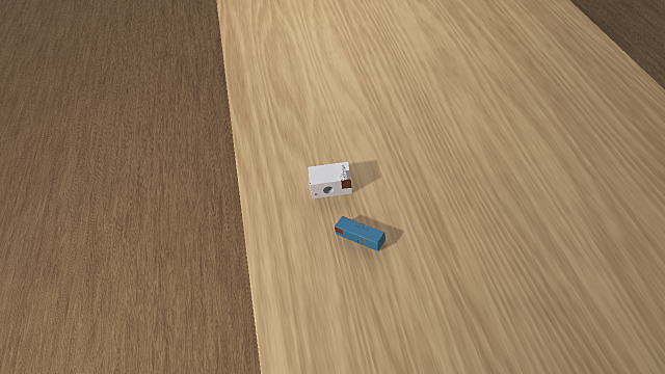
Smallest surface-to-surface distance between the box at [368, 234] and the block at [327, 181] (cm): 6.3 cm
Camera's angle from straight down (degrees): 44 deg
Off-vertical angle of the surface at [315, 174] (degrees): 90 deg
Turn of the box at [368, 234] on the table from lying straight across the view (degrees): 31 deg
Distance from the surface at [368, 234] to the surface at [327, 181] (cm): 12.2 cm
